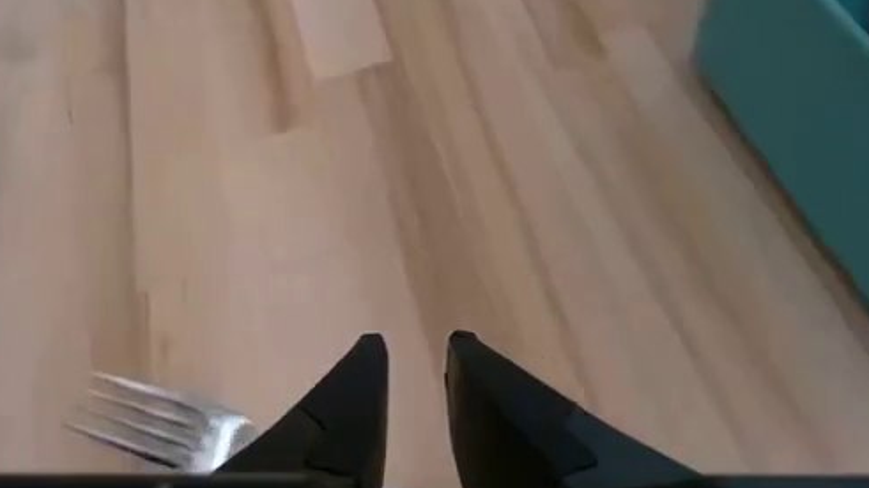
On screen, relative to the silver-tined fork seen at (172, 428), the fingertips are higher.
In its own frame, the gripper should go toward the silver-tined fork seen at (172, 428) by 3 inches to the left and 3 inches down.
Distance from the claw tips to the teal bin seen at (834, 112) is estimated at 6 inches.
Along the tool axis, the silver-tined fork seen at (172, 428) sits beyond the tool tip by 3 inches.
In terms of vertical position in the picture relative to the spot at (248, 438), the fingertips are further up.
